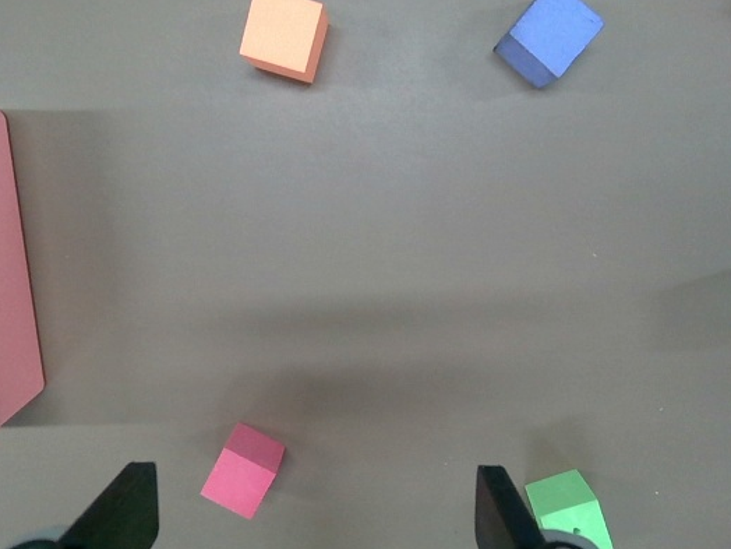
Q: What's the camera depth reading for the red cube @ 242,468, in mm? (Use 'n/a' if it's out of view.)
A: 540
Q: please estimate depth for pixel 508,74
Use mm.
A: 527
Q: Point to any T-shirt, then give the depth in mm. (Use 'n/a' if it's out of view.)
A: n/a
